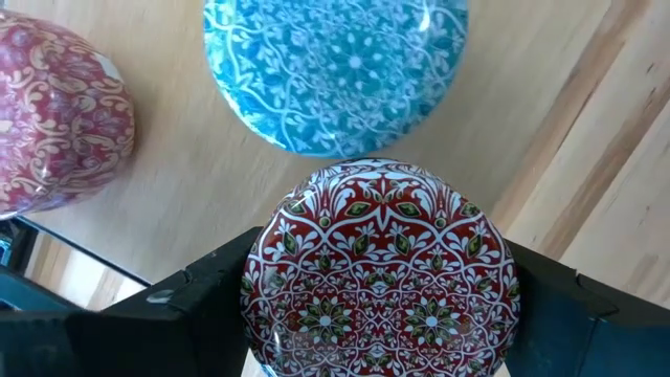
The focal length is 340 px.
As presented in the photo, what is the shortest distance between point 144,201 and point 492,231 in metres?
0.121

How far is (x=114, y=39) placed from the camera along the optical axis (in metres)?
0.124

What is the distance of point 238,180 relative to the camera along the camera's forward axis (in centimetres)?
12.3

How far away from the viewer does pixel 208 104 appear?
12.2 centimetres

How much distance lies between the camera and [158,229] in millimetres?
129

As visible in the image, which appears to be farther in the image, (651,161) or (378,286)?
(651,161)

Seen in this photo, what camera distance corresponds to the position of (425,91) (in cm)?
7.3

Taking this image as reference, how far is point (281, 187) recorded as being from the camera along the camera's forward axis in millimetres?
122

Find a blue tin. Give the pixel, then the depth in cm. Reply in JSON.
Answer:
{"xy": [335, 68], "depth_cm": 7.3}

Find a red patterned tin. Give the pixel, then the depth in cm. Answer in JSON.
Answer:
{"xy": [382, 273], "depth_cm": 6.7}

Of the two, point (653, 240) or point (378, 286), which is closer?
point (378, 286)

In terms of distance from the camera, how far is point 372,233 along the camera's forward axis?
6.5 centimetres

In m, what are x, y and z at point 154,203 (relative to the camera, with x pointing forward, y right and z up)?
(0.128, -0.070, -0.005)

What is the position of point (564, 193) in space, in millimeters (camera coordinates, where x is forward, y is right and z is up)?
(244, 165, -1)

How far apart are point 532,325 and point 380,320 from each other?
36mm

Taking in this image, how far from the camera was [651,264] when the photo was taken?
240mm

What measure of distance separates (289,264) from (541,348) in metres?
0.058

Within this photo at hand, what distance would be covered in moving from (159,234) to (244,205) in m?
0.037

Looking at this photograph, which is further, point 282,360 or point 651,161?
point 651,161

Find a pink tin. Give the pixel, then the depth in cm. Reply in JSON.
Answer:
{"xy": [58, 115], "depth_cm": 9.0}
